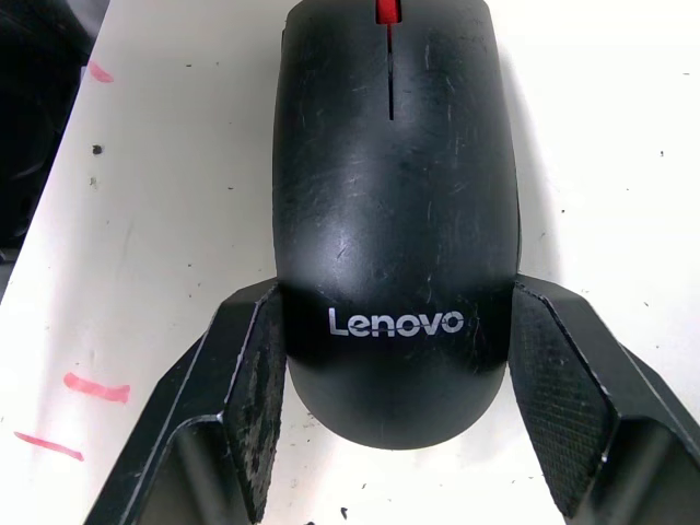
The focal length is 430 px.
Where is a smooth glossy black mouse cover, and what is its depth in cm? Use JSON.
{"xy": [397, 223], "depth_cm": 8.3}
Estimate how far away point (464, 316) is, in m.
0.083
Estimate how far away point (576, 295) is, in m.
0.076
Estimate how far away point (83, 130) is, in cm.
13.5
